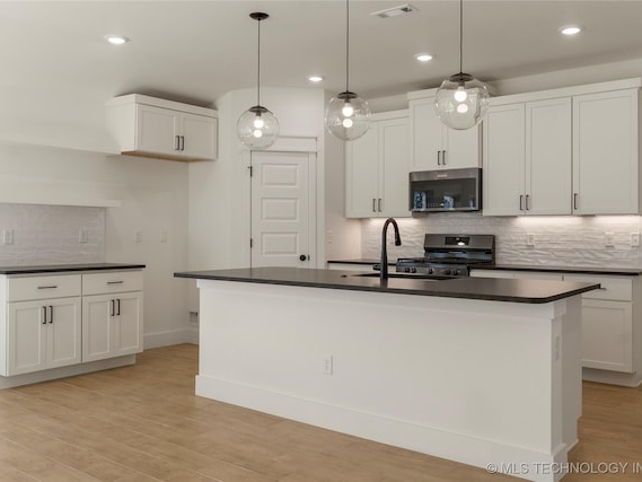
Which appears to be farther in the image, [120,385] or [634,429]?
[120,385]

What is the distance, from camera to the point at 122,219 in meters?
6.34

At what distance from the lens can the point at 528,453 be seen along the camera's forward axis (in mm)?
3017

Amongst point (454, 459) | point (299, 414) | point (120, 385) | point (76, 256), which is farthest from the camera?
point (76, 256)

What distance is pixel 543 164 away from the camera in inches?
212

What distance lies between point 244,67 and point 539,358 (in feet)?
12.4

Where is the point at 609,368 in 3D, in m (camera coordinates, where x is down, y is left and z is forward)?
(1.03, -2.32, 4.85)

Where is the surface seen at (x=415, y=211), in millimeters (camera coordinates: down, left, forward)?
(-298, -963, 6160)

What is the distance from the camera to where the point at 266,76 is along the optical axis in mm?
5862

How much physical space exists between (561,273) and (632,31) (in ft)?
6.36

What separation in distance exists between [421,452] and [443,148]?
11.0ft

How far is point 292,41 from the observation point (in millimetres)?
4805

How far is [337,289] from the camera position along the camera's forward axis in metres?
3.57

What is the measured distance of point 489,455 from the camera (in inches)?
124

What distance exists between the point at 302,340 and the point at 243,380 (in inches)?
25.6

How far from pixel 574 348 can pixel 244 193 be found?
3.94m

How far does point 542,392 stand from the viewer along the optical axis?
2.99 metres

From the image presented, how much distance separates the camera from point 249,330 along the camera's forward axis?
428 centimetres

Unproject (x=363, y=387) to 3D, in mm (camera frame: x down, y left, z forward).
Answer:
(887, -260, 3674)

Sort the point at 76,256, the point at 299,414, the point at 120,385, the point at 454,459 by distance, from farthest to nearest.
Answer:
the point at 76,256 > the point at 120,385 > the point at 299,414 > the point at 454,459

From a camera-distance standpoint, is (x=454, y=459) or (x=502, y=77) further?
(x=502, y=77)

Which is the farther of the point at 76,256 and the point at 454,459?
the point at 76,256

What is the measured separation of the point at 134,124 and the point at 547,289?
4284 mm
